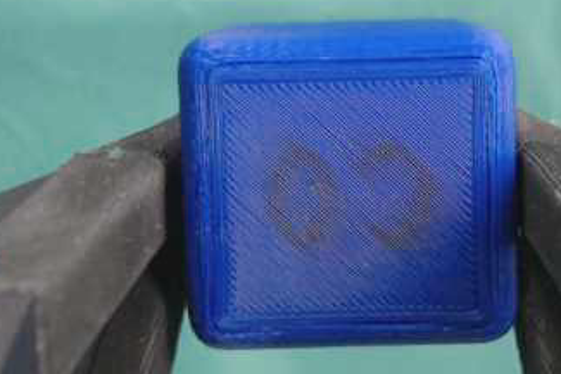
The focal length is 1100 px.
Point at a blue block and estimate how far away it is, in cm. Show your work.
Location: (349, 181)
Edges: (183, 188), (515, 180)
Size in the image = sqrt((515 - 183)**2 + (188 - 180)**2) = 332 px
Real size ~ 4.3 cm
Depth = focal length * real size / size in the image = 1100 * 4.3 / 332 = 14.2 cm
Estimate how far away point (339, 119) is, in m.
0.141
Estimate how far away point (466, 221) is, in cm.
14.1
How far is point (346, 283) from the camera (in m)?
0.142
